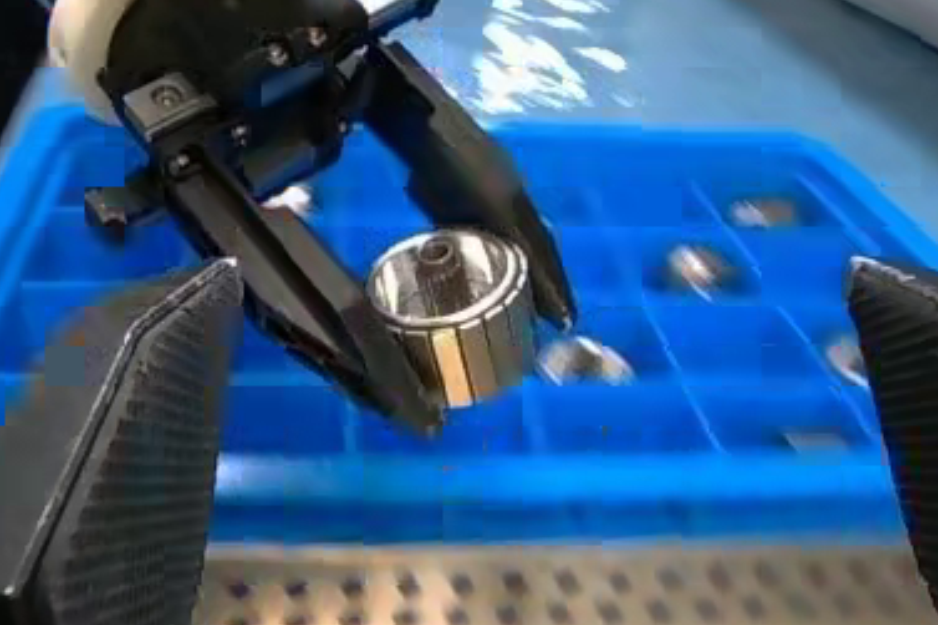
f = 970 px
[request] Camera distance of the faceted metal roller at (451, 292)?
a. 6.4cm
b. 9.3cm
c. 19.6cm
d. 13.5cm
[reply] c.
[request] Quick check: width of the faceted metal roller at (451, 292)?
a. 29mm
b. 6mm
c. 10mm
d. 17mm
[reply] a.
